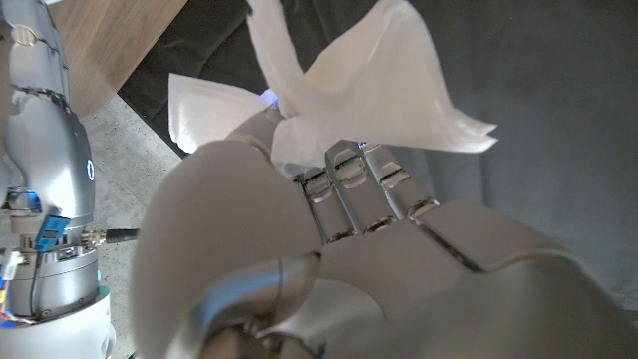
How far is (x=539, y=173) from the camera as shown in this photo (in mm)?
368

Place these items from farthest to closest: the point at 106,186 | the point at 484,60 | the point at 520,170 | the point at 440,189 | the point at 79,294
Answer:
the point at 106,186 → the point at 440,189 → the point at 520,170 → the point at 484,60 → the point at 79,294

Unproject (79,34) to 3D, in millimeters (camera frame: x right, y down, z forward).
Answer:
(-332, -196, 313)

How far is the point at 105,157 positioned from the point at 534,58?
4.353 ft

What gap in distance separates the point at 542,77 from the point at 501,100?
0.045 m

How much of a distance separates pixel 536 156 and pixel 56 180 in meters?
0.619

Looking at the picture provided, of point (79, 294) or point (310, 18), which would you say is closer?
point (79, 294)

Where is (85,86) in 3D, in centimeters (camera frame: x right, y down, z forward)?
(-50.9, -20.3, 49.3)

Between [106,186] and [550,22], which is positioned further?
[106,186]

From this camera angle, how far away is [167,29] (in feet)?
1.633

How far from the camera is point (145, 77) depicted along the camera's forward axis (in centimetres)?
64.1

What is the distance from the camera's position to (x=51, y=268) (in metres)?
0.217

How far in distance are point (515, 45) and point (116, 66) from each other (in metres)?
0.740

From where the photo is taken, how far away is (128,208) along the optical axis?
95.2cm

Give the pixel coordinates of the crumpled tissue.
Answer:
(348,90)

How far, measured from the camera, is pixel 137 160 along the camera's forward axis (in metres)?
0.967

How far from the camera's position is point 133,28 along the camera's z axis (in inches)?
15.58

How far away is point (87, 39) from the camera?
1.095 feet
